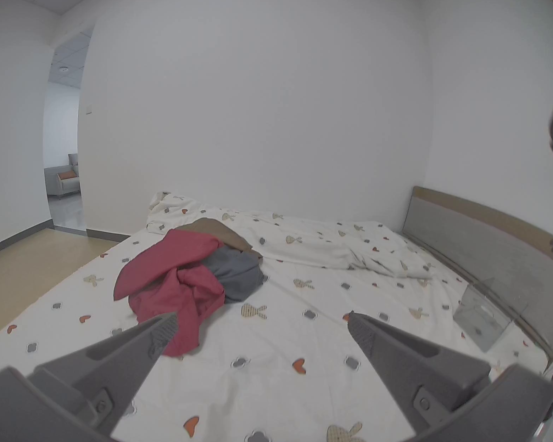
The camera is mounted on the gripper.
Of the surface at (138, 77) and the surface at (216, 380), the more distant from the viewpoint is the surface at (138, 77).
The camera sees the surface at (195, 129) at a depth of 114.3 cm.
Weighing the surface at (301, 64) against the surface at (133, 251) for camera distance, the nearer is the surface at (133, 251).
The 3D distance between the surface at (301, 64) and the surface at (133, 251) comes to 154.3 cm.
From where the picture was taken, the surface at (155, 104) is about 105.5 cm away.
The surface at (224, 143) sits 118.7 cm from the camera.
